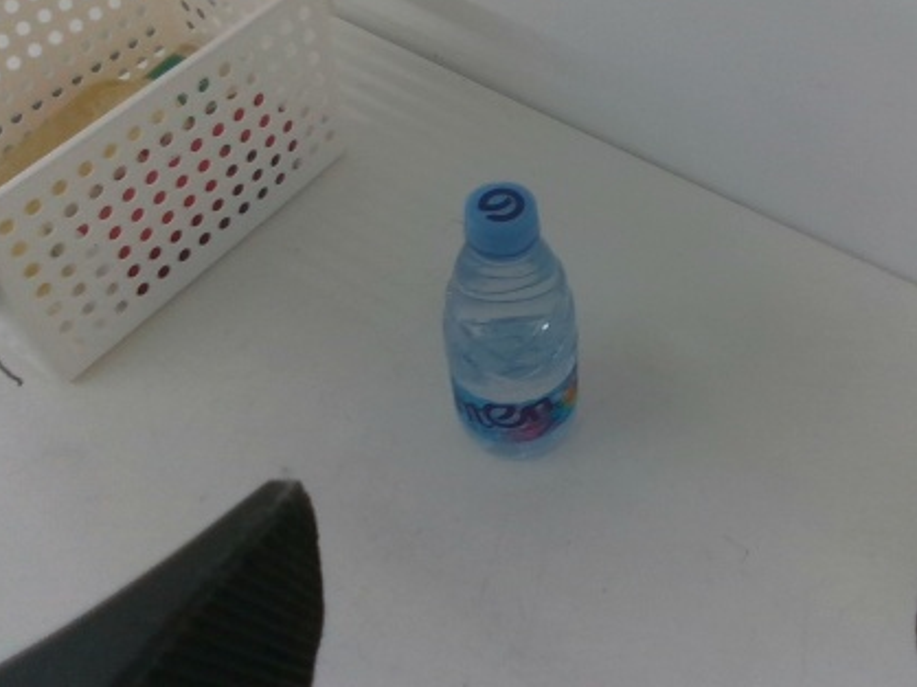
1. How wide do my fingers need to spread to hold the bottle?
Maybe 61 millimeters.
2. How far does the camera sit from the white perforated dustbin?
The depth is 479 millimeters.
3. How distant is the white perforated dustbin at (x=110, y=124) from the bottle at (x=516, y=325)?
Close to 221 millimeters.
